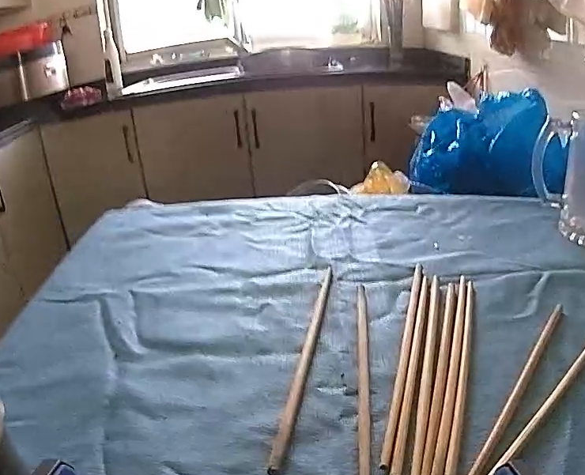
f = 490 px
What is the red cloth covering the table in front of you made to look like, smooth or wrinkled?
Wrinkled, but the cloth is blue, not red.
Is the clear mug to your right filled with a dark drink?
No, it looks empty.
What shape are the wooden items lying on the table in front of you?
Long, thin sticks with tapered ends.
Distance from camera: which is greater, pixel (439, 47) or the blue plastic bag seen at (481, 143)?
pixel (439, 47)
